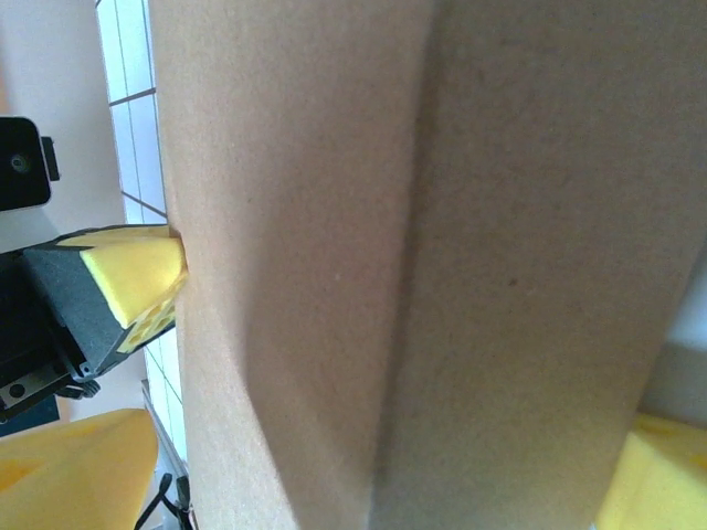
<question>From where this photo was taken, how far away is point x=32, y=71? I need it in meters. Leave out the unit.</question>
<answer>0.490</answer>
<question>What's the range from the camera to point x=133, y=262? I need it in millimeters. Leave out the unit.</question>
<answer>170</answer>
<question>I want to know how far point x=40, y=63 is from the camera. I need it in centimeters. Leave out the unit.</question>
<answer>49.2</answer>
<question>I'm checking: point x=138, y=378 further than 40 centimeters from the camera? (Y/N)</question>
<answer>Y</answer>
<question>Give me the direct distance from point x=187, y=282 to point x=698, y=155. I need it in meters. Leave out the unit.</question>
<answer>0.163</answer>
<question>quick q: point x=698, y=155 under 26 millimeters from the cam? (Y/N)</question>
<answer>N</answer>
